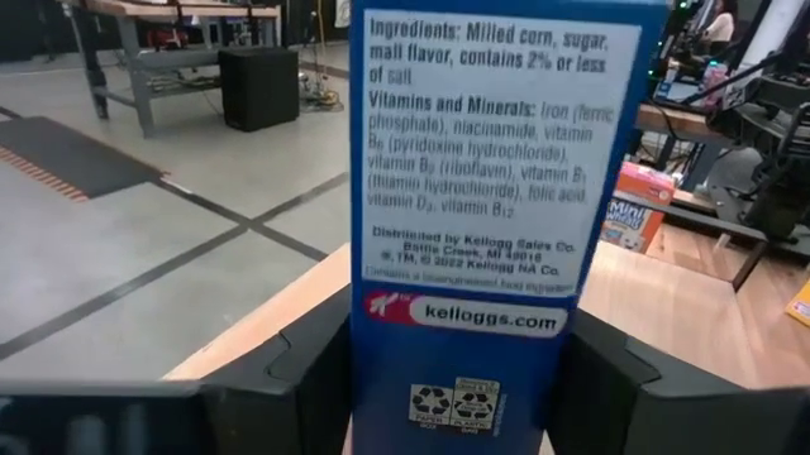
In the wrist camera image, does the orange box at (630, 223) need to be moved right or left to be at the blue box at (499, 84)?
left
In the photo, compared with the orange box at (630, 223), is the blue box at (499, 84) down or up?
up
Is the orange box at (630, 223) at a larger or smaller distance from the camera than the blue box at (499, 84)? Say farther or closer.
farther
